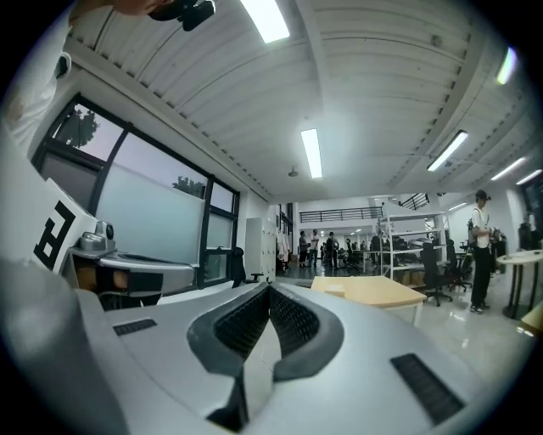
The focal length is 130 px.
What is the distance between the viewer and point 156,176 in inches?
56.31

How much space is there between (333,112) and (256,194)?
8.411ft

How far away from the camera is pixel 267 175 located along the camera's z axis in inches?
115.43

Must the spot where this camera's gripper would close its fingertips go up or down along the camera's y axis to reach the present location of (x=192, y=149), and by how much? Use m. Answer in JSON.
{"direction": "up", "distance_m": 1.113}

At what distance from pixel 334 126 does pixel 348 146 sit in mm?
537

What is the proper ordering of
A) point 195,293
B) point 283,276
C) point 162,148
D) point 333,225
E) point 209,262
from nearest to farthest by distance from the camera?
1. point 162,148
2. point 195,293
3. point 209,262
4. point 283,276
5. point 333,225

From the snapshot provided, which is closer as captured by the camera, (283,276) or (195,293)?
(195,293)

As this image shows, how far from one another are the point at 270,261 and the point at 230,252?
3.131 ft

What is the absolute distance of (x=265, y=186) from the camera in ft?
11.507

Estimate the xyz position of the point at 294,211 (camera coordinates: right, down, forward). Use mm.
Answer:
(1042, -292, 5672)

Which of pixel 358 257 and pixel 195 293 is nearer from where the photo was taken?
pixel 195 293

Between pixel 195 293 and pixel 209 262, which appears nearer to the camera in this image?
pixel 195 293

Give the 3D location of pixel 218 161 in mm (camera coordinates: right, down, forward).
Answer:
(-926, -1004, 2039)

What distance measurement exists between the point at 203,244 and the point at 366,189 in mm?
4139

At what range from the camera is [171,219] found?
1673mm

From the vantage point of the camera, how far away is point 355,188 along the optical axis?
315.3cm

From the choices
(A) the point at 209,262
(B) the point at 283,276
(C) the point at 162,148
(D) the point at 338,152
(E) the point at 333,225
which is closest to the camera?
(C) the point at 162,148

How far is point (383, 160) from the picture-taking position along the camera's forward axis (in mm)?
1967

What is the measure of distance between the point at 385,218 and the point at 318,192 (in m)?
1.908

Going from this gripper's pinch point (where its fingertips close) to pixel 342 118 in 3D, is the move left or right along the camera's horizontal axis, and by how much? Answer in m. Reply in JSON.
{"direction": "right", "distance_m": 0.967}

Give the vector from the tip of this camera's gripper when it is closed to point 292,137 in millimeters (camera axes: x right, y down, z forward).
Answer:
(329, -1317, 1682)

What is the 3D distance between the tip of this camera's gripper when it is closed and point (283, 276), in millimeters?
3880

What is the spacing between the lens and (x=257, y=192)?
337.9 cm

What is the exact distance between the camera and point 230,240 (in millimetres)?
2856

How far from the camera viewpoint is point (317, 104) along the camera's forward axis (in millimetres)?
1217

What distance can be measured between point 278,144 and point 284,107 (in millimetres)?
689

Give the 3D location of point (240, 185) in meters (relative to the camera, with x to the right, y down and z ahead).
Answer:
(-0.707, -0.750, 2.834)
